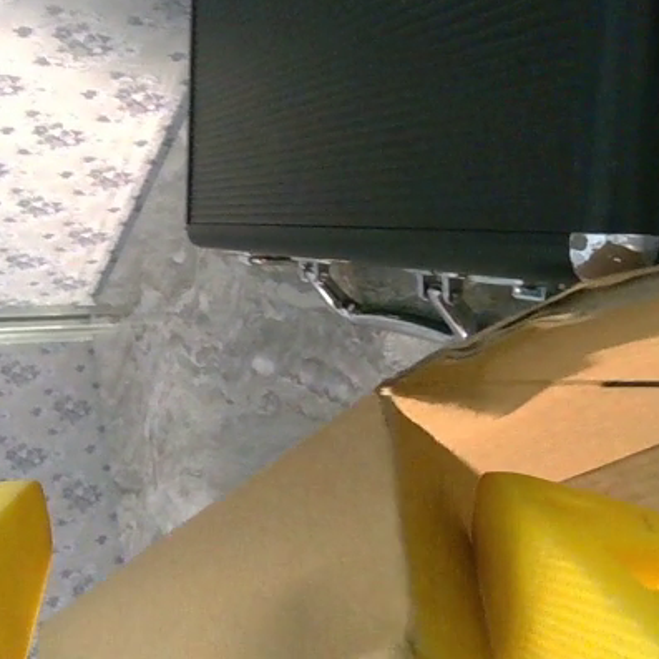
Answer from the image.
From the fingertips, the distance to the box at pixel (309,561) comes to 1.0 centimeters.
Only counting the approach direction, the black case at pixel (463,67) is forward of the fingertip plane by 14.4 centimeters.
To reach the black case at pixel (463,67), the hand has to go right.
